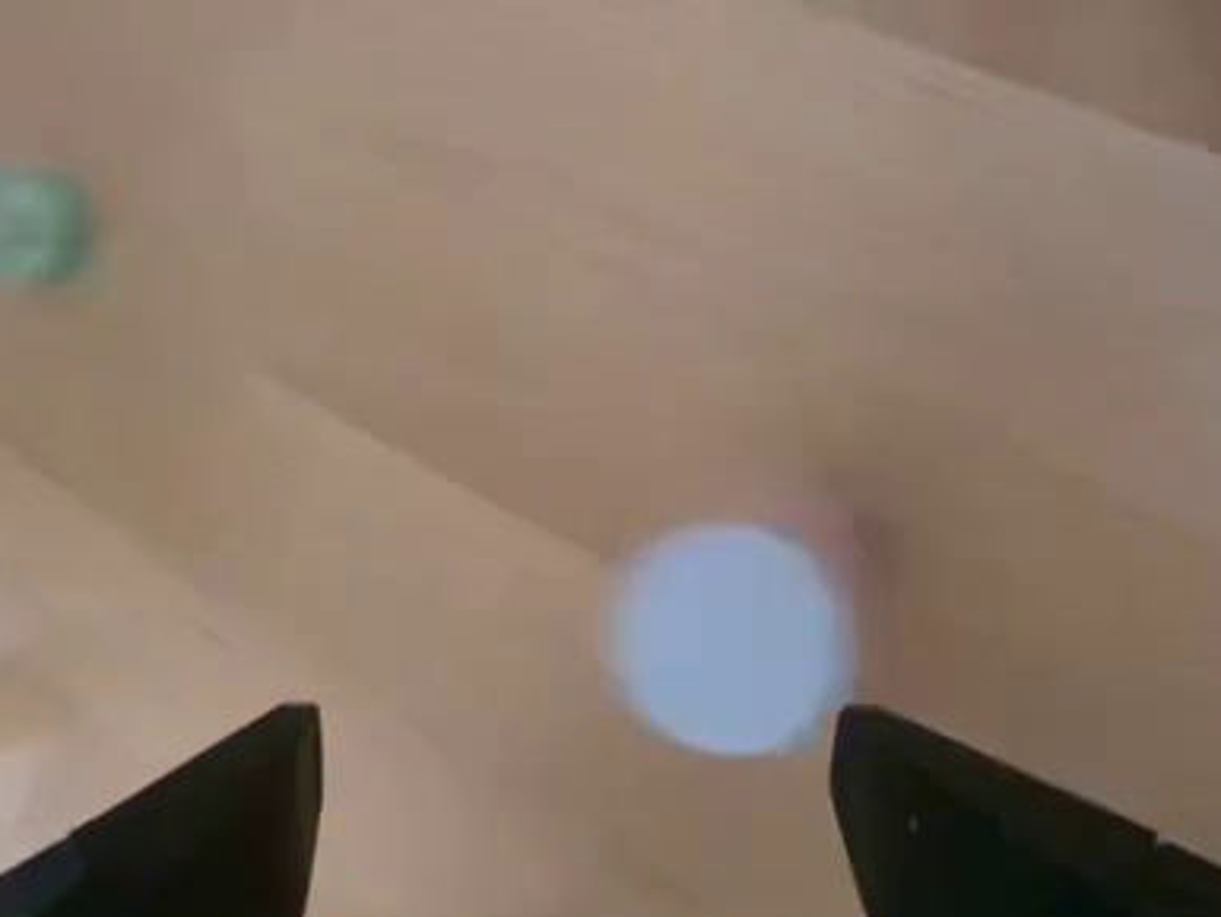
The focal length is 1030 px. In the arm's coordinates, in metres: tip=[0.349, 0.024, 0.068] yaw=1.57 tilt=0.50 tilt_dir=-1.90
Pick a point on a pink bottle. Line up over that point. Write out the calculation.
Pink bottle: at (731, 636)
Where the gripper would land: (650, 709)
Error right in the picture ≈ 0.009 m
Error up in the picture ≈ 0.010 m
Picture right, in the arm's axes = (cos(yaw), sin(yaw)) = (cos(1.57), sin(1.57)) = (0.001, 1.000)
Picture up, in the arm's axes = (-sin(yaw), cos(yaw)) = (-1.000, 0.001)
Move = error right · picture right + error up · picture up = 0.009 · (0.001, 1.000) + 0.010 · (-1.000, 0.001) = (-0.010, 0.009) m
Target = tip + move = (0.349, 0.024) + (-0.010, 0.009) = (0.339, 0.033) m
Distance to move = √((-0.010)² + 0.009²) = 0.013 m
Already lined up (within 0.02 m)? 0.013 < 0.02, so yes
